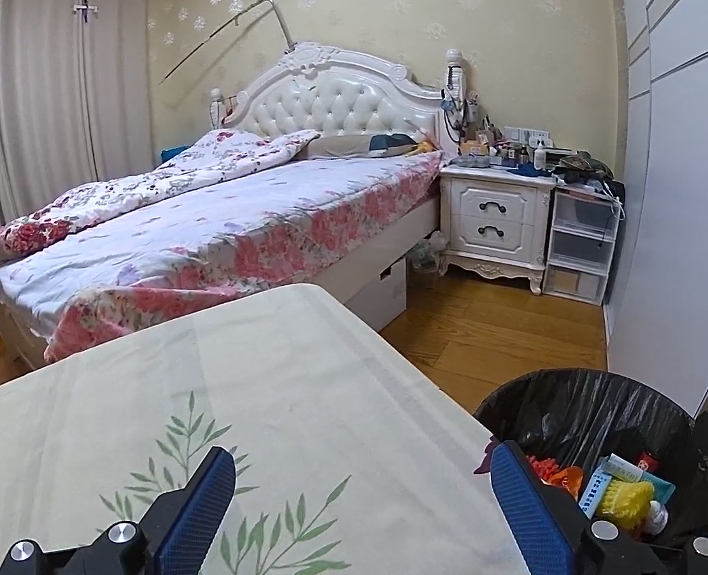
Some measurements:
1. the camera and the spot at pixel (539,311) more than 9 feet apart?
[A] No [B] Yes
A
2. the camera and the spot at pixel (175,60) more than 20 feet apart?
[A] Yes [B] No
B
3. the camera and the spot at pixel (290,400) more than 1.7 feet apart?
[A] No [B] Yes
A
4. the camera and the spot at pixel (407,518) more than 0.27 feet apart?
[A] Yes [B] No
A
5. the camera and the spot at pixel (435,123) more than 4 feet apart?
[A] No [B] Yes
B
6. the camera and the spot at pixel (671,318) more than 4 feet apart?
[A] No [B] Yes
A
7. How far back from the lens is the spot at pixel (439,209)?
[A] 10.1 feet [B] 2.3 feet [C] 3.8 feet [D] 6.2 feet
D
